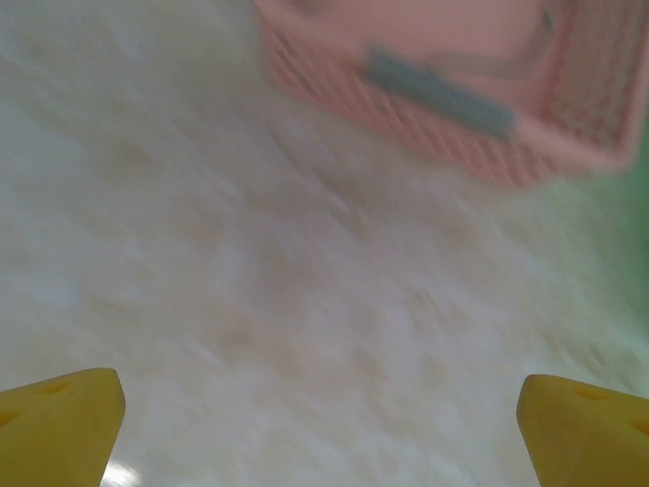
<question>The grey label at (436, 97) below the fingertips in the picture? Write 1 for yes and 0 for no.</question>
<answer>0.</answer>
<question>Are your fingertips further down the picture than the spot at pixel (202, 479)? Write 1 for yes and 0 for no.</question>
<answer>0.</answer>
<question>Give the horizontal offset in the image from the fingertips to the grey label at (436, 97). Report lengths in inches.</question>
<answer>To be in line with the grey label at (436, 97), the fingertips should slide 2 inches to the right.</answer>
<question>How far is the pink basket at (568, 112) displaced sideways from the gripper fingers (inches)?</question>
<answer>For the fingers to line up with the pink basket at (568, 112), the hand should shift 7 inches to the right.</answer>
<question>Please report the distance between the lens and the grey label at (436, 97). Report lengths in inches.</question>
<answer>The grey label at (436, 97) is at a depth of 8 inches.</answer>
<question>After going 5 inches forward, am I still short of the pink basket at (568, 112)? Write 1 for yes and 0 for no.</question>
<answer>1</answer>
